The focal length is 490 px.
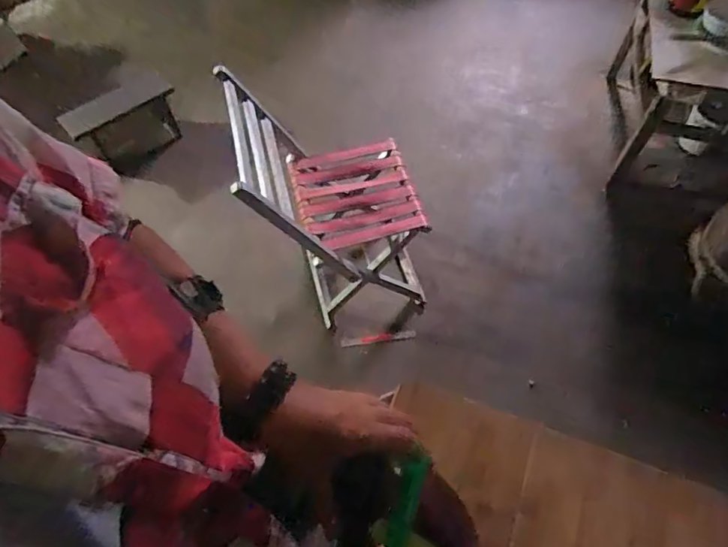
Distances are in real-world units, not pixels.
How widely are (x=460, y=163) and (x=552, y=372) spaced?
86.6 centimetres

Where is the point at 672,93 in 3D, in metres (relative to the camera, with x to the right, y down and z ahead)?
(0.909, -0.530, 1.431)

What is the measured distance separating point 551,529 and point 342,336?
3.712 feet

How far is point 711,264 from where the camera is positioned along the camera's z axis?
57.92 inches

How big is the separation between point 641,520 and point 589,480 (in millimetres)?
55

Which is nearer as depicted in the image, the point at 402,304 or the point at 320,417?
the point at 320,417

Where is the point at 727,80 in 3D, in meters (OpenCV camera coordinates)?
(1.027, -0.544, 1.370)

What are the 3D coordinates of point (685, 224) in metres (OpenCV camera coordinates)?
(1.085, -0.166, 1.637)

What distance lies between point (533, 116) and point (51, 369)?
2102 mm

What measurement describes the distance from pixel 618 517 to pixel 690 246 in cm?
136.0

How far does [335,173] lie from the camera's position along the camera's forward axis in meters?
1.41

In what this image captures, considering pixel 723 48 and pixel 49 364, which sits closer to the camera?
pixel 49 364

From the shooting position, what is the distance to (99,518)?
221mm

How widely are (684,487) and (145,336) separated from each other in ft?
1.68

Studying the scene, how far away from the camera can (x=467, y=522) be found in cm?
41.4

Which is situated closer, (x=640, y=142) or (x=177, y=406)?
(x=177, y=406)

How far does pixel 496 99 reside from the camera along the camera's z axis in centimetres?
216.2

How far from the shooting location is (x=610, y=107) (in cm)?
208.8

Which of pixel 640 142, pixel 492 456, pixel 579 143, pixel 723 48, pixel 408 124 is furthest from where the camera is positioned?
pixel 408 124

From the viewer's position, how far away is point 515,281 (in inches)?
66.64

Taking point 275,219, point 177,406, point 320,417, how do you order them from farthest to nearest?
point 275,219, point 320,417, point 177,406

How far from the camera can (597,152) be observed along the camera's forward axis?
1.98 meters

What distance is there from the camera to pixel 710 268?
4.836ft
